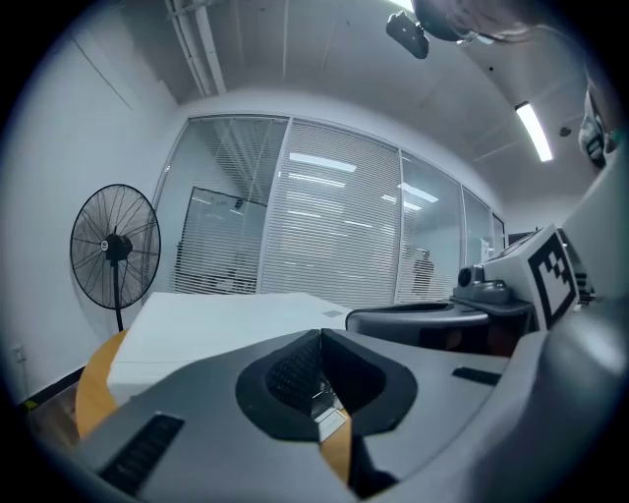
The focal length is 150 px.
farther item, the point at (409, 143) vs the point at (314, 251)	the point at (409, 143)
the point at (324, 252) distance from lens	105.0 cm
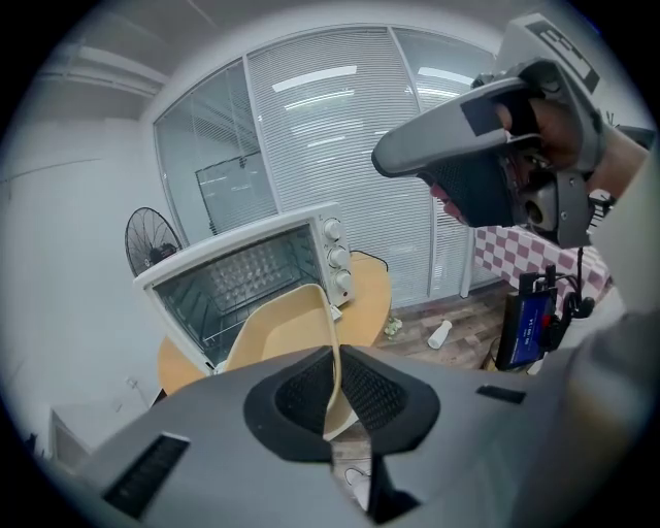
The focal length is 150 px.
farther item, the point at (302, 175) vs the point at (426, 155)	the point at (302, 175)
the point at (238, 241) distance from lens	23.2 cm
